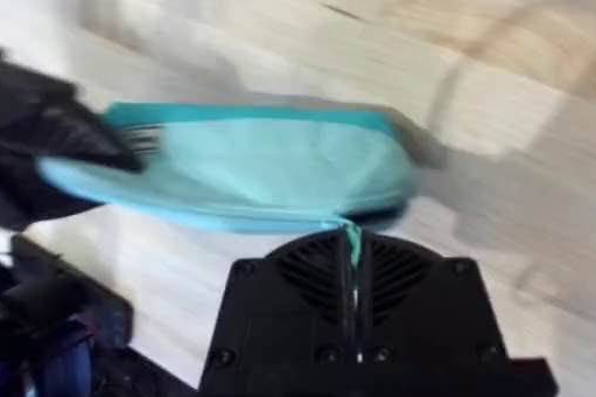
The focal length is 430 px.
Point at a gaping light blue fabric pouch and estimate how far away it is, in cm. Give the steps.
Position in the image: (259, 168)
Edge pixels: (40, 162), (412, 174)
Apparent span = √((412 - 40)² + (174 - 162)²) = 372 px
Physical span ≈ 20.8 cm
Distance from the camera = focal length × physical span / apparent span = 430 × 20.8 / 372 = 24.0 cm
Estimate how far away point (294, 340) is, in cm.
11.7
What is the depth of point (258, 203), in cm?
23.2
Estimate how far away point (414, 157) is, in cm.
31.6
